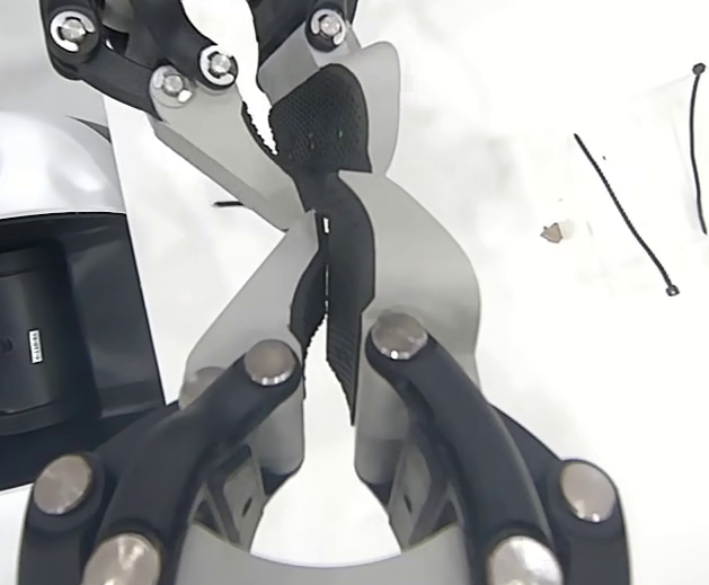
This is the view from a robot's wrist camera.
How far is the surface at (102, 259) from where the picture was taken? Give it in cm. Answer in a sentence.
Relative to the camera, the surface at (102, 259) sits at a depth of 62 cm.

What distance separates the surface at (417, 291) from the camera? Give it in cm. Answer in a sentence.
The estimated depth of the surface at (417, 291) from the camera is 10 cm.

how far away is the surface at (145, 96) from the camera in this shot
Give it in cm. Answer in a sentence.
The surface at (145, 96) lies at roughly 12 cm from the camera.

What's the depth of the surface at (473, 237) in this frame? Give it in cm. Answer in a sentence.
From the viewpoint of this photo, the surface at (473, 237) is 31 cm away.

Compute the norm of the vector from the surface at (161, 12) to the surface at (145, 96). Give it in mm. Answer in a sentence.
Going straight from the surface at (161, 12) to the surface at (145, 96) covers 20 mm.

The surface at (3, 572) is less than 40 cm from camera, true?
No.

